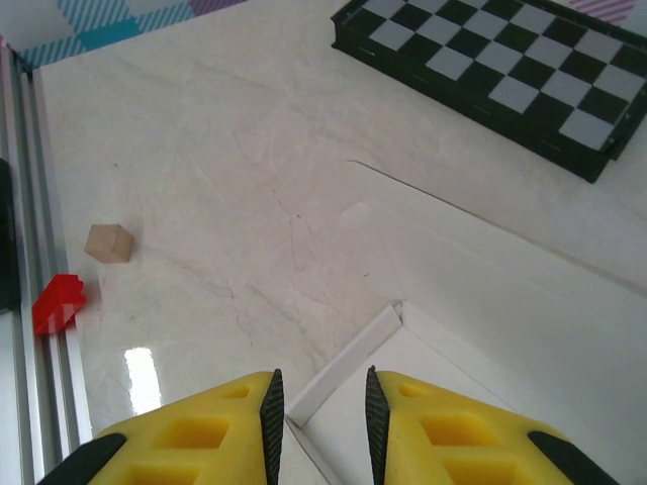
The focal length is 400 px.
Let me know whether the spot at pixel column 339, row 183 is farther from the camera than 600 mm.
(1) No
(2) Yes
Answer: 1
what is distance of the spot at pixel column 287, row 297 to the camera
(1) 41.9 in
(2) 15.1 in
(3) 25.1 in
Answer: 2
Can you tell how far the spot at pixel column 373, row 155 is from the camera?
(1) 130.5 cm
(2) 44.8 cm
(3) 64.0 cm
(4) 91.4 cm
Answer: 2
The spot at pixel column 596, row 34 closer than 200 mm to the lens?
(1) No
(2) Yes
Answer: 1
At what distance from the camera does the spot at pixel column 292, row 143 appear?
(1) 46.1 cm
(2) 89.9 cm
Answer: 1
